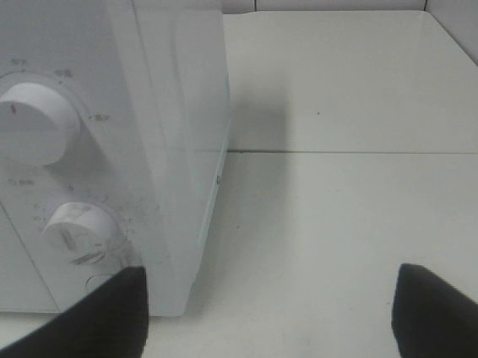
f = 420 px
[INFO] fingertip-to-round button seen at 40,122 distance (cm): 14
